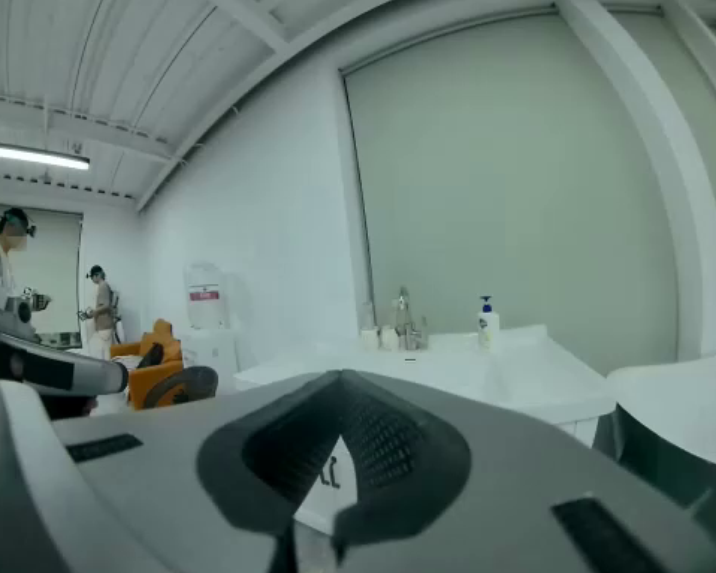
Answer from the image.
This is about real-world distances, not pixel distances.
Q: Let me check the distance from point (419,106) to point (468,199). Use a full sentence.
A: Point (419,106) and point (468,199) are 616 millimetres apart.
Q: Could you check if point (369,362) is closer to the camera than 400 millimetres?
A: Nope
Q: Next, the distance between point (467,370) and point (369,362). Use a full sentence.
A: A string stretched from point (467,370) to point (369,362) would measure 350 millimetres.
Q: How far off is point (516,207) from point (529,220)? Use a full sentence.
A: The real-world distance between point (529,220) and point (516,207) is approximately 84 millimetres.
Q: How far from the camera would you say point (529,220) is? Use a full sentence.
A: Along the camera's viewing axis, point (529,220) is 831 millimetres out.
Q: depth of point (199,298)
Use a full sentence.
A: Relative to the camera, point (199,298) sits at a depth of 1299 millimetres.
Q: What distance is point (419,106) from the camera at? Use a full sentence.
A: The camera depth at point (419,106) is 1004 millimetres.
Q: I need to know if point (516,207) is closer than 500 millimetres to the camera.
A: Nope
